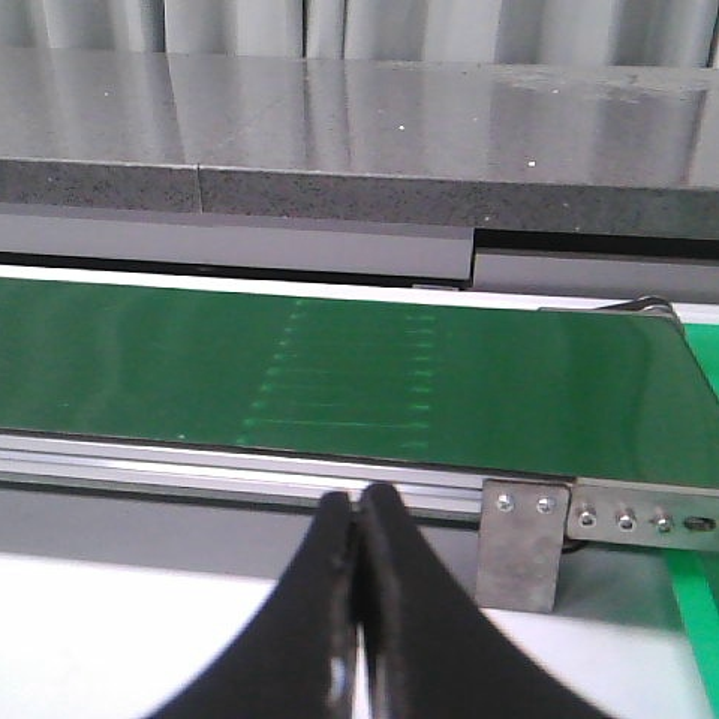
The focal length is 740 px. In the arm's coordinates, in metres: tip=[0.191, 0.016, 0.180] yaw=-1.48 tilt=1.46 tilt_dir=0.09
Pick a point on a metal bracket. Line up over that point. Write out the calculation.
Metal bracket: at (525, 544)
Spot straight below the gripper: below the image
Offset right in the image ≈ 0.072 m
Offset up in the image ≈ 0.146 m
Image right, in the arm's axes = (cos(yaw), sin(yaw)) = (cos(-1.48), sin(-1.48)) = (0.091, -0.996)
Image up, in the arm's axes = (-sin(yaw), cos(yaw)) = (0.996, 0.091)
Move = offset right · image right + offset up · image up = 0.072 · (0.091, -0.996) + 0.146 · (0.996, 0.091) = (0.152, -0.058) m
Target = tip + move = (0.191, 0.016) + (0.152, -0.058) = (0.343, -0.042) m
Length of the move = √(0.152² + (-0.058)²) = 0.163 m
Lined up before moving (within 0.02 m)? 0.163 ≥ 0.02, so no
